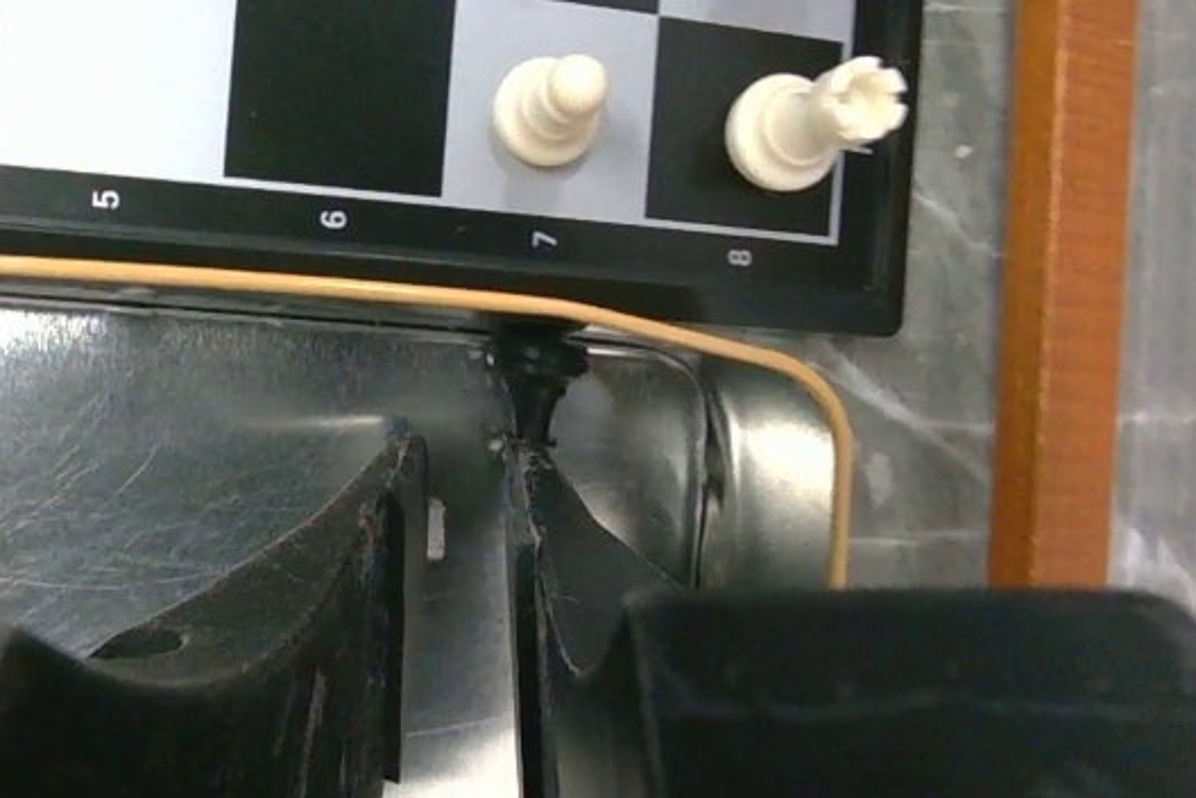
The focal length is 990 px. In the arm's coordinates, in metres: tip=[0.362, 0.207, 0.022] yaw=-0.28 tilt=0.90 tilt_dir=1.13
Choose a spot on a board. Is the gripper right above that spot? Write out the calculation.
Board: pixel (127, 30)
Spot straight below the gripper: (453, 458)
Error right in the picture ≈ -0.049 m
Error up in the picture ≈ 0.062 m
Picture right, in the arm's axes = (cos(yaw), sin(yaw)) = (cos(-0.28), sin(-0.28)) = (0.961, -0.276)
Picture up, in the arm's axes = (-sin(yaw), cos(yaw)) = (0.276, 0.961)
Move = error right × picture right + error up × picture up = -0.049 × (0.961, -0.276) + 0.062 × (0.276, 0.961) = (-0.030, 0.073) m
Goal = tip + move = (0.362, 0.207) + (-0.030, 0.073) = (0.332, 0.280) m
Distance to move = √((-0.030)² + 0.073²) = 0.079 m
Lined up (within 0.02 m)? 0.079 ≥ 0.02, so no
